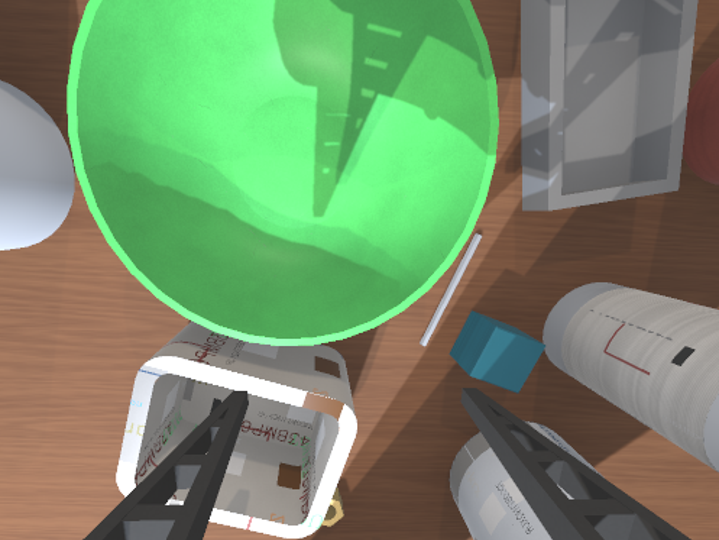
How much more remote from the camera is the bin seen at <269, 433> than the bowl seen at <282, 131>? 1.0 inches
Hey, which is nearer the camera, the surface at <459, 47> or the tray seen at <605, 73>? the surface at <459, 47>
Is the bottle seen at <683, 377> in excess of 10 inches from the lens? no
